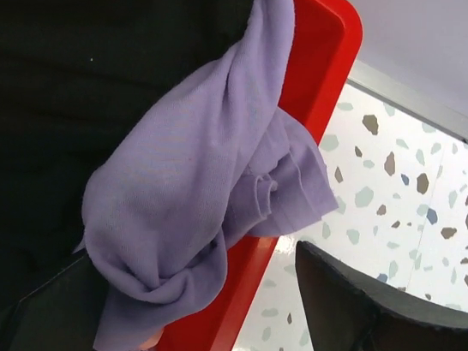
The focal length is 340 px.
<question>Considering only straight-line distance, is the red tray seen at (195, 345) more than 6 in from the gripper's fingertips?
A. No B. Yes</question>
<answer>A</answer>
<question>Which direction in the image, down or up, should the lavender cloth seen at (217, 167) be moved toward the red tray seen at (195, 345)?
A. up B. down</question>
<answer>B</answer>
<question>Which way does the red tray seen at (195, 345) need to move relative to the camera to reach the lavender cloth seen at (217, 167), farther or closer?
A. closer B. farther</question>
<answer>A</answer>
